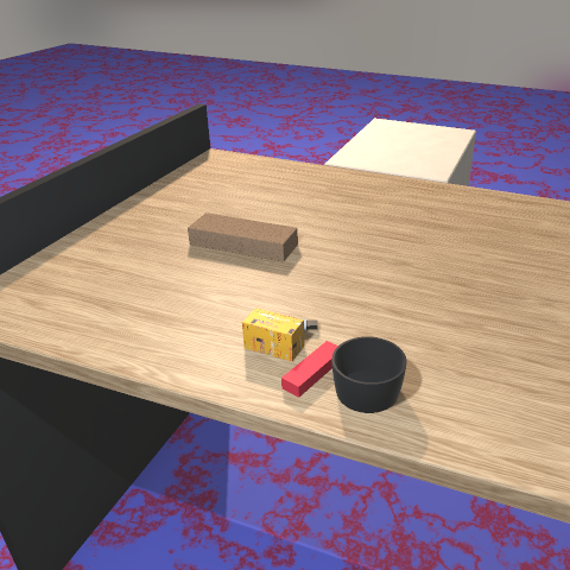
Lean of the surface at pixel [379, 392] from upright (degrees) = 5
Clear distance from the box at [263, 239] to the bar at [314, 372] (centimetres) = 24.6
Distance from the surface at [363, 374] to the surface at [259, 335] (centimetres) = 14.4
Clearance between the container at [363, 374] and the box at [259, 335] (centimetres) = 6.5
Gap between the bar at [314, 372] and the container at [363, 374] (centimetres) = 1.8
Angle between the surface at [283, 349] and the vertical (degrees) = 0
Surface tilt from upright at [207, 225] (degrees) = 88
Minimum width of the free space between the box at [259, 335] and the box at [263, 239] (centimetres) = 19.9
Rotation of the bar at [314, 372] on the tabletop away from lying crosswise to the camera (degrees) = 50
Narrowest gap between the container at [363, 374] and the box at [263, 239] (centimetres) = 29.2
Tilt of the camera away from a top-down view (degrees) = 58
